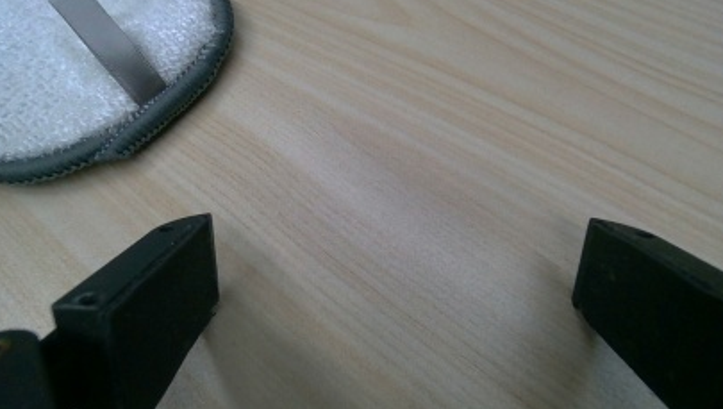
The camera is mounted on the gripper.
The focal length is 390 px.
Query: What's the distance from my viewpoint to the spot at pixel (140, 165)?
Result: around 0.115 meters
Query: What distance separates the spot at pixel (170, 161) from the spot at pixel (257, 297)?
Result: around 0.052 meters
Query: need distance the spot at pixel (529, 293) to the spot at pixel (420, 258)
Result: around 0.029 meters
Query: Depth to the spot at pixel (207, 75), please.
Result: around 0.124 meters
